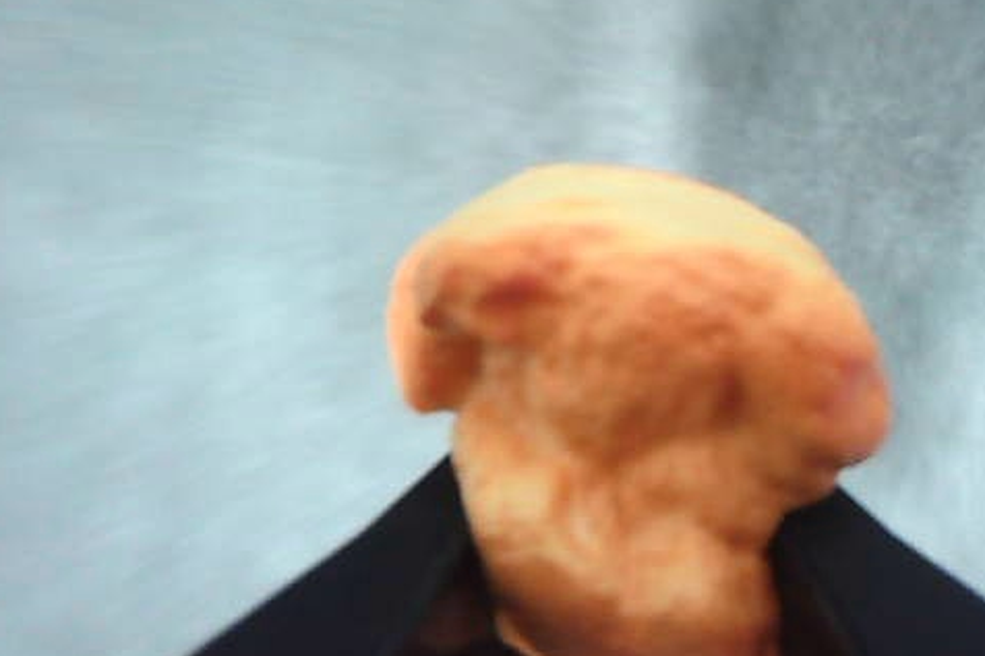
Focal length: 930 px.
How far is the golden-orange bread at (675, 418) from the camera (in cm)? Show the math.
Actual size ≈ 4.0 cm
Opposite edges: (465, 505), (875, 337)
Apparent size = √((875 − 465)² + (505 − 337)²) = 443 px
Depth = focal length × actual size / apparent size = 930 × 4.0 / 443 = 8.4 cm
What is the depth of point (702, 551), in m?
0.08
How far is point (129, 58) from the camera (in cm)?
18.6
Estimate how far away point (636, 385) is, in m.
0.08
